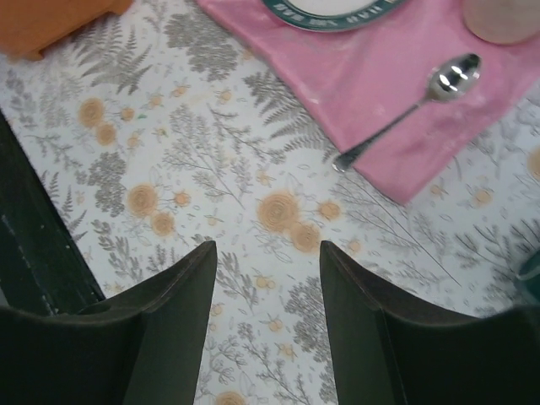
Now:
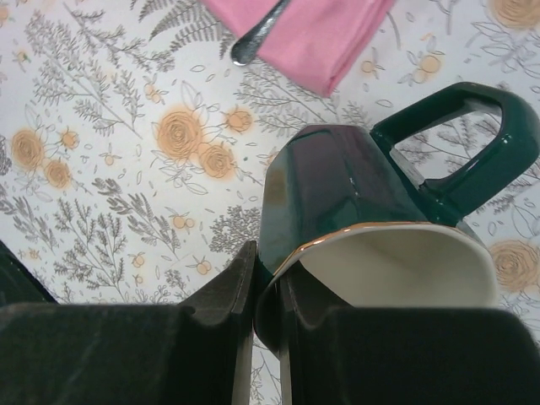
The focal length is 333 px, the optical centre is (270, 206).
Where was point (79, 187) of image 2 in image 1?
[179, 238]
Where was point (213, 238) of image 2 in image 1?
[289, 301]
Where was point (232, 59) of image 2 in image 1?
[332, 165]
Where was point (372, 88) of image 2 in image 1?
[437, 205]
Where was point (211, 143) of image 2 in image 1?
[303, 223]
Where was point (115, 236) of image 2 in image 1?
hidden
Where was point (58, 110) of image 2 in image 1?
[179, 175]
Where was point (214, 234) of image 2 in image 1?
[291, 298]
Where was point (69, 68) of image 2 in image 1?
[197, 147]
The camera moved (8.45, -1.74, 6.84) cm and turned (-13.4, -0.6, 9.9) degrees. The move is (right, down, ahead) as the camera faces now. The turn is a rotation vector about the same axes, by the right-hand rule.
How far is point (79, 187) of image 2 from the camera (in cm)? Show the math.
Same point in image 1: (179, 238)
Lens distortion: small
Without the rotation = (179, 238) rotated by (13.4, 0.6, -9.9) degrees = (183, 175)
Shift in x = 183 - 79 = 104 px
Pixels from centre = 183 - 270 = -87 px
Depth = (focal length · move right - pixels from centre · move ahead) / shift = (333 · 8.45 - (-87) · 6.84) / 104 = (2813.85 - (-595.08)) / 104 = 3408.93 / 104 = 32.8 cm
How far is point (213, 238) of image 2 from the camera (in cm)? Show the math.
Same point in image 1: (289, 301)
Lens distortion: small
Without the rotation = (289, 301) rotated by (13.4, 0.6, -9.9) degrees = (301, 216)
Shift in x = 301 - 213 = 88 px
Pixels from centre = 301 - 270 = 31 px
Depth = (focal length · move right - pixels from centre · move ahead) / shift = (333 · 8.45 - 31 · 6.84) / 88 = (2813.85 - 212.04) / 88 = 2601.81 / 88 = 29.6 cm
